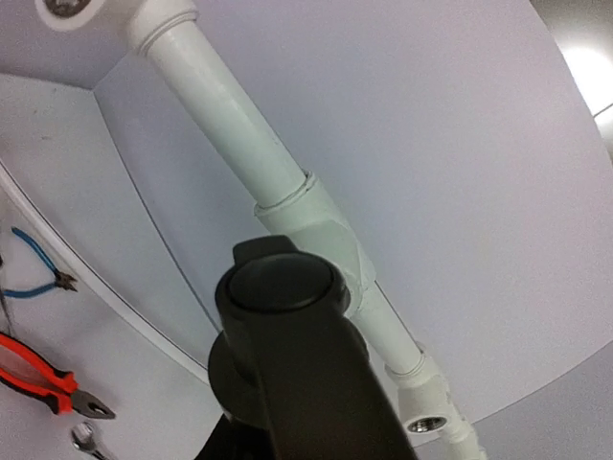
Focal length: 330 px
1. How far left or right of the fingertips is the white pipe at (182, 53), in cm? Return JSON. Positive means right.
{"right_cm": -4.4}
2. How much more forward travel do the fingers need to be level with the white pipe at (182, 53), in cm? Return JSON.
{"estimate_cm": 7.0}
